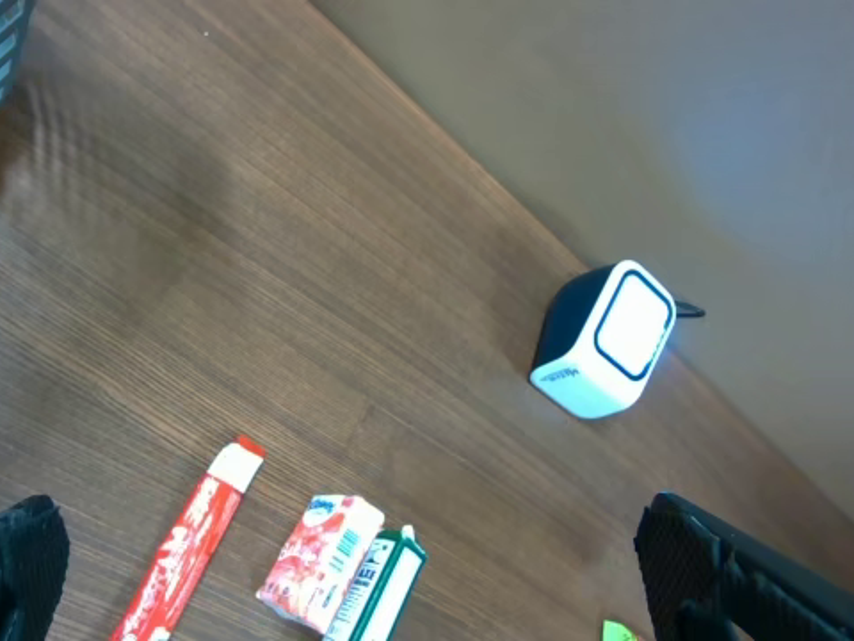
Query: Looking at this picture, how long is the white barcode scanner @ (609,319)? No need to be exact. Don't use digits.
Result: six inches
Query: Between the long red packet @ (194,536) and the white barcode scanner @ (609,319), what's the distance? No need to be exact. Don't use digits.
Result: fifteen inches
Query: I'd like to know the width of the white barcode scanner @ (609,319). No need to be exact. Don't use digits.
Result: four inches
Query: Estimate the distance from the camera to the white barcode scanner @ (609,319). No need to be exact. Don't use digits.
Result: nineteen inches
